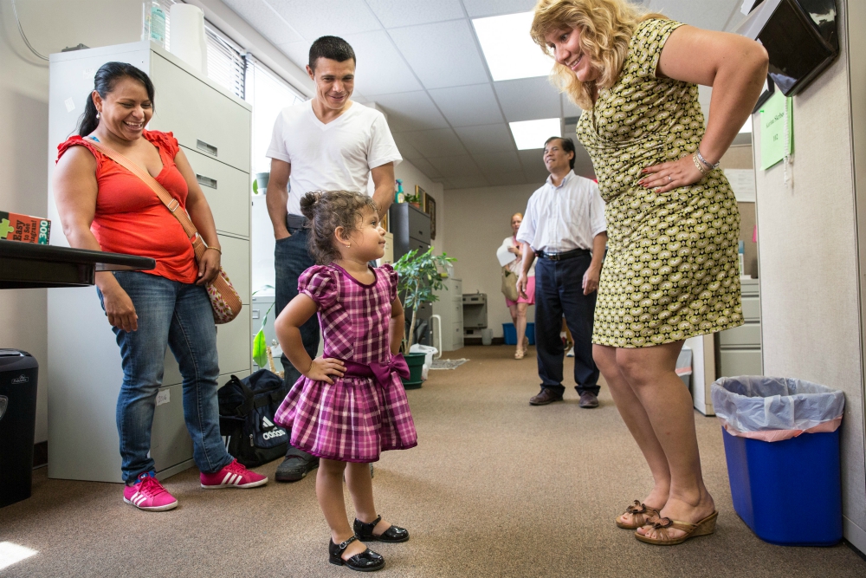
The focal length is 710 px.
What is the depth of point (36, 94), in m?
3.228
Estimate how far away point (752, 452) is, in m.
2.087
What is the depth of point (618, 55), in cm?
198.4
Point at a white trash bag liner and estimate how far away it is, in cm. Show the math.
Position in the image: (776, 406)
Opposite edges: (714, 403), (842, 412)
Apparent size = √((842 - 714)² + (412 - 403)²) = 128 px
True size ≈ 37.1 cm
Distance = focal length × true size / apparent size = 710 × 37.1 / 128 = 205.8 cm
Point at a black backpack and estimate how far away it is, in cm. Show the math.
Position in the image: (253, 418)
Opposite edges: (250, 375), (255, 466)
Apparent size = √((255 - 250)² + (466 - 375)²) = 91 px
True size ≈ 38.3 cm
Distance = focal length × true size / apparent size = 710 × 38.3 / 91 = 298.8 cm
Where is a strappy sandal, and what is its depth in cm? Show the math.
Position in the image: (680, 526)
Opposite edges: (636, 537), (714, 523)
Apparent size = √((714 - 636)² + (537 - 523)²) = 79 px
True size ≈ 23.3 cm
Distance = focal length × true size / apparent size = 710 × 23.3 / 79 = 209.4 cm
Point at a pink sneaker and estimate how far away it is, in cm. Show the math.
Position in the image: (233, 477)
Opposite edges: (201, 478), (267, 477)
Apparent size = √((267 - 201)² + (478 - 477)²) = 66 px
True size ≈ 24.8 cm
Distance = focal length × true size / apparent size = 710 × 24.8 / 66 = 266.8 cm
